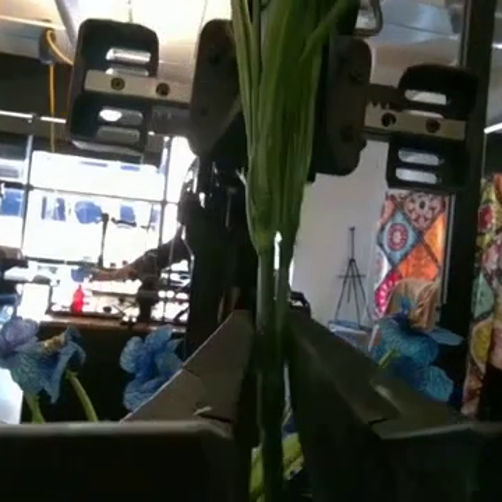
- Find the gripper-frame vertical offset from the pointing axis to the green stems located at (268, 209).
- 1.2 in up
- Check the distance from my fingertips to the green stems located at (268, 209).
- 1.2 in
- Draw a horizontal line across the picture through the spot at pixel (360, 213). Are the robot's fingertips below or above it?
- below
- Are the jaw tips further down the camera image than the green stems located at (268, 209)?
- yes
